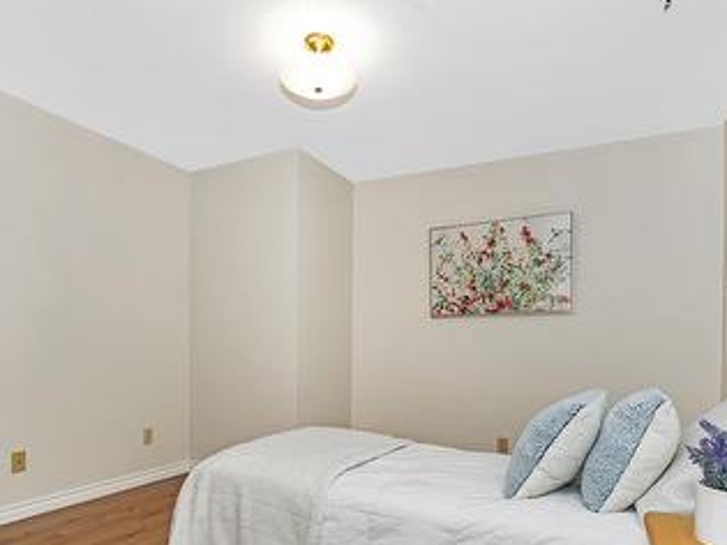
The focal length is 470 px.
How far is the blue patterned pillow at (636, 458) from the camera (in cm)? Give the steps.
Endpoints: (658, 388), (601, 513)
Actual size ≈ 38.6 cm
Size in pixels = √((658 - 601)² + (513 - 388)²) = 137 px
Distance = focal length · actual size / size in pixels = 470 · 38.6 / 137 = 132.4 cm
